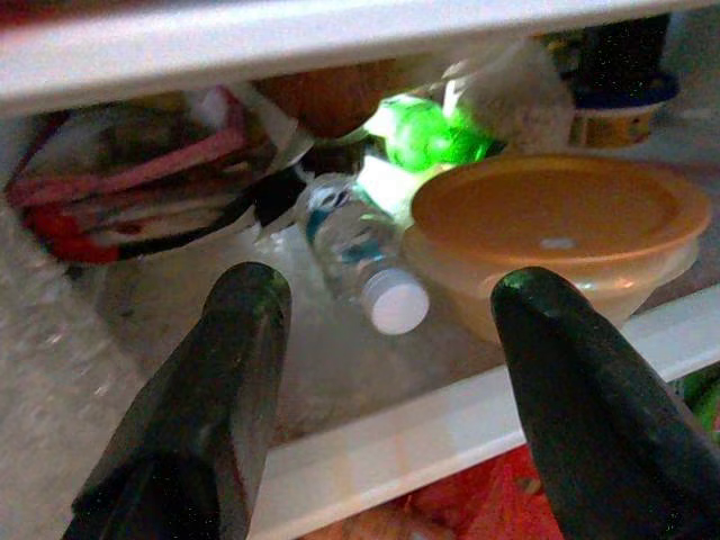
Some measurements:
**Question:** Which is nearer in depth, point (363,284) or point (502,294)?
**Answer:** Point (502,294).

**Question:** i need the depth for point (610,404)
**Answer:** 0.061 meters.

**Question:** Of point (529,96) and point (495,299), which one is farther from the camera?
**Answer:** Point (529,96).

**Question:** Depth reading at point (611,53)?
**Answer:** 0.403 meters.

